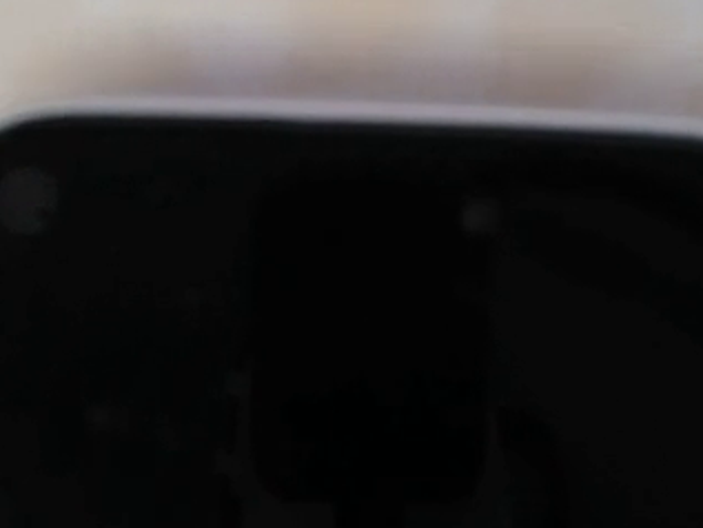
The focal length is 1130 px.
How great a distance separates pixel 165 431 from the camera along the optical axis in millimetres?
82

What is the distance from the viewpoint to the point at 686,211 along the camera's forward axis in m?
0.08

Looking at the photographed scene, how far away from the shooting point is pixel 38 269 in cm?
8.1

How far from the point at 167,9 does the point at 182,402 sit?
0.116 feet

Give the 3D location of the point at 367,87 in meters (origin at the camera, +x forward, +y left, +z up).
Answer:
(0.098, -0.001, 0.015)

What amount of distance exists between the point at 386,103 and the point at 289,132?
1.8 cm

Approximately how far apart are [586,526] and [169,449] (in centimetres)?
3.2

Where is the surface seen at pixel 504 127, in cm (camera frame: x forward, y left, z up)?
(8.2, -1.1, 1.0)

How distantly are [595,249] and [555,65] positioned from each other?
23 millimetres

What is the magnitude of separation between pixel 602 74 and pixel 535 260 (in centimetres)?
2.5

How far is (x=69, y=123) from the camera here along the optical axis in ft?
0.27

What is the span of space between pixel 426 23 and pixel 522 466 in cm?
4.0

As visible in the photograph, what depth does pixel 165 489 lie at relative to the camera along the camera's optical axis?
0.08 metres

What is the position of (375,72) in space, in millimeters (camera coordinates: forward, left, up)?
(98, -2, 17)

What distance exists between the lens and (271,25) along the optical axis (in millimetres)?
97

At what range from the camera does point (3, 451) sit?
0.268 ft

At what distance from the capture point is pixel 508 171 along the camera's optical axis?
3.25 inches

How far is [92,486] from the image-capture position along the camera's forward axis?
0.269ft
